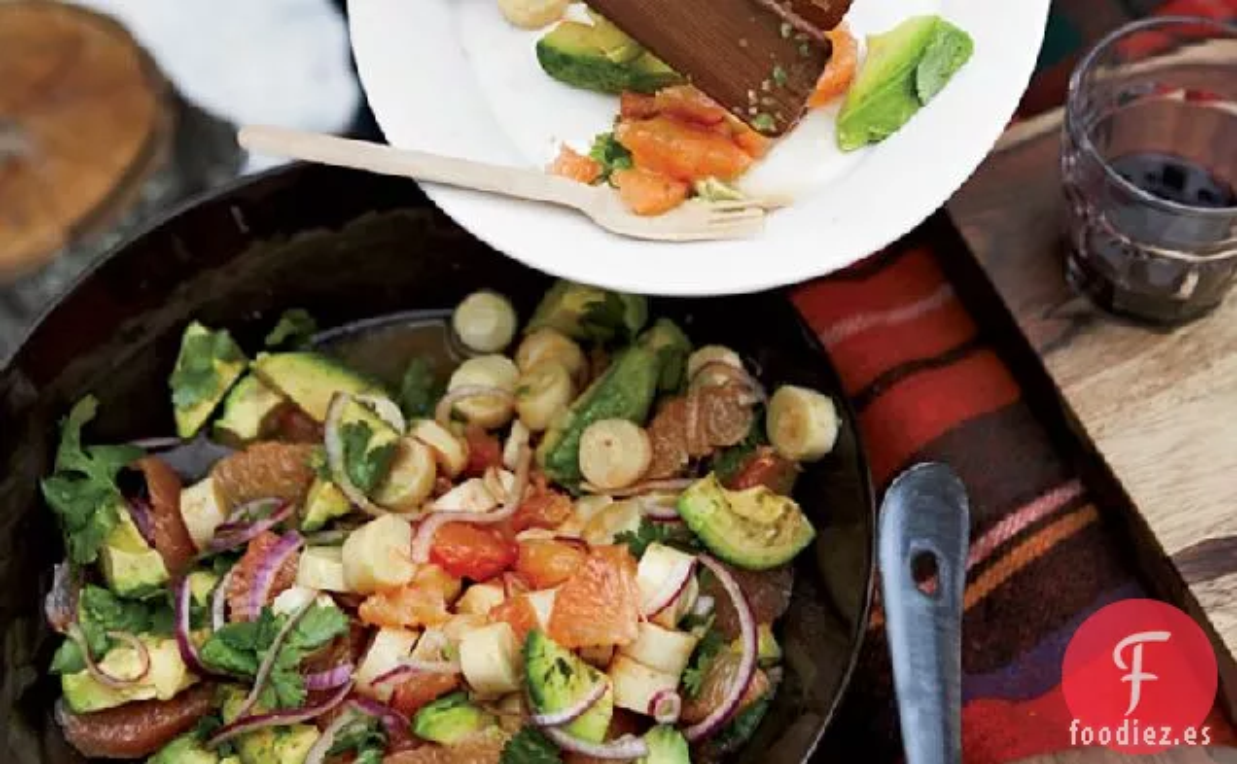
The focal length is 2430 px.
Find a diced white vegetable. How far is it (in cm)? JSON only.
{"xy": [378, 555], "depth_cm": 78.4}
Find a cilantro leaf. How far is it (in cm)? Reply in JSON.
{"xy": [86, 485], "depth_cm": 82.3}
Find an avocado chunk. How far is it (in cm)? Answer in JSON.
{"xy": [598, 61], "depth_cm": 78.8}
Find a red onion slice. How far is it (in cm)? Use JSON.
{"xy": [743, 658], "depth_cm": 77.2}
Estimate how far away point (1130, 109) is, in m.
0.871
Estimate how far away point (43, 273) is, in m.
0.931
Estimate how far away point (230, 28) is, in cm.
99.4
